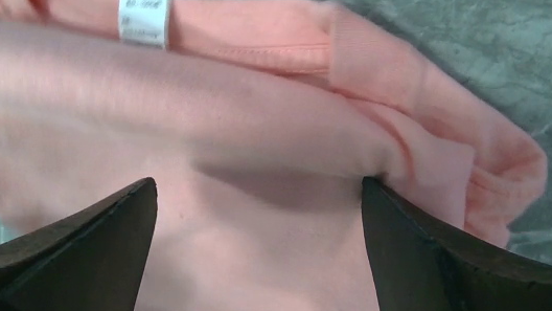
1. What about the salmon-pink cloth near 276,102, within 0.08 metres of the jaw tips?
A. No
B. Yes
B.
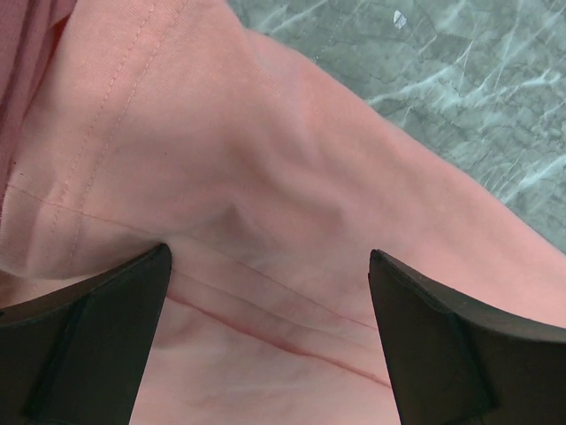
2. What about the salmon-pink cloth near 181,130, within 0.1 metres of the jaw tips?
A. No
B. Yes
B.
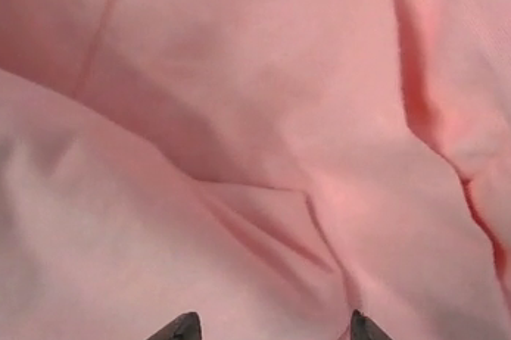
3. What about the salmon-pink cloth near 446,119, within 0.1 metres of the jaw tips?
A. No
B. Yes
B.
